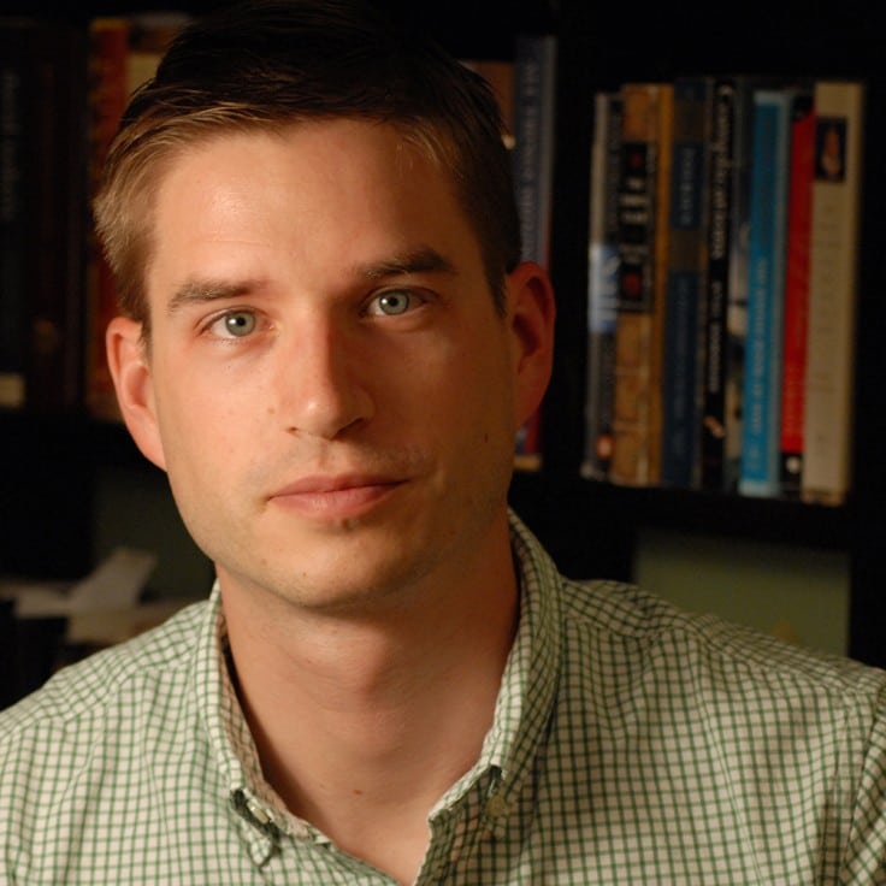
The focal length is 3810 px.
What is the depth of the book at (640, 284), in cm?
209.9
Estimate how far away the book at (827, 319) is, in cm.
206.0
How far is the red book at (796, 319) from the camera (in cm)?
206.7
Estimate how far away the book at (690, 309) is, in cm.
208.7
